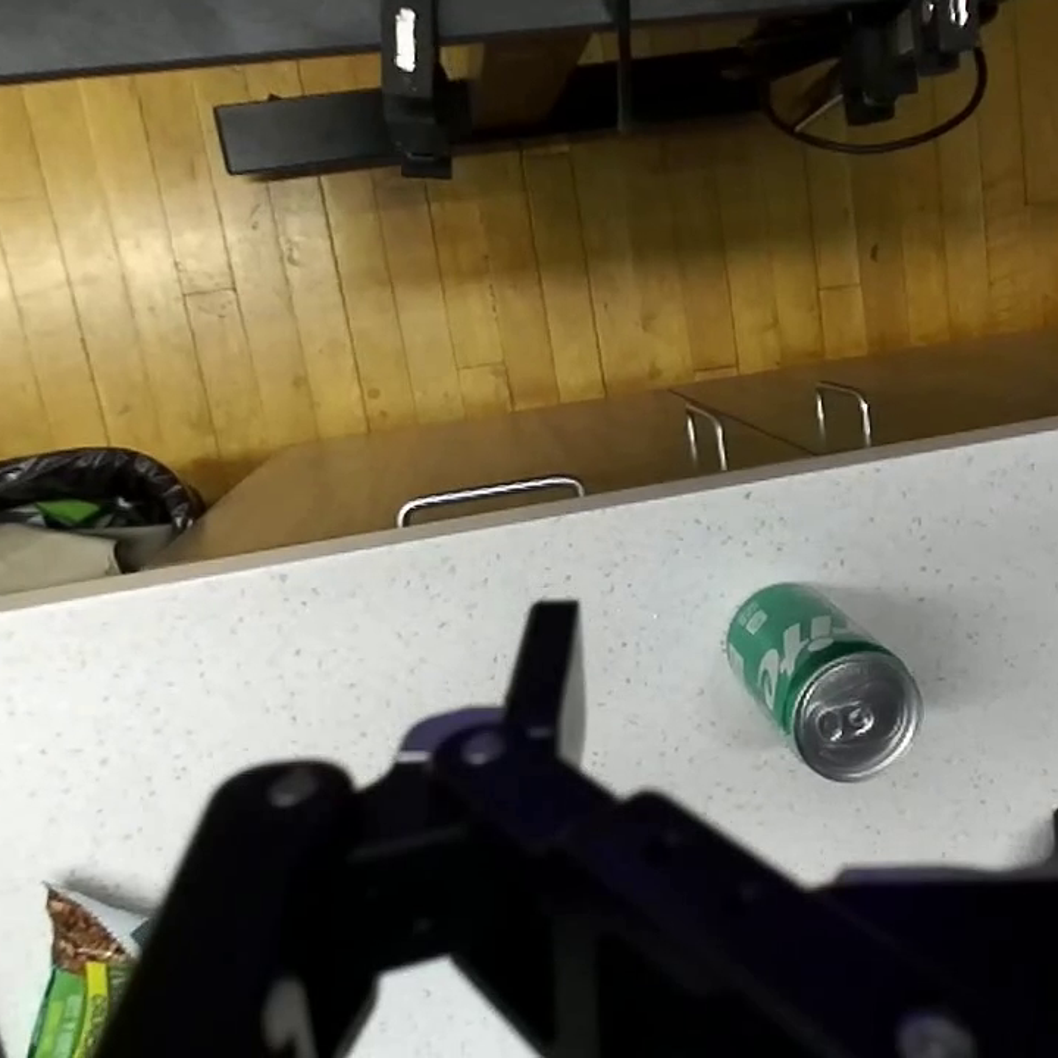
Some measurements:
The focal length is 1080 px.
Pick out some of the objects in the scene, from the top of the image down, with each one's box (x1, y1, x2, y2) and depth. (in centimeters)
1. green soda can: [726, 583, 921, 782], 41.7 cm
2. green snack bag: [28, 886, 144, 1058], 47.2 cm

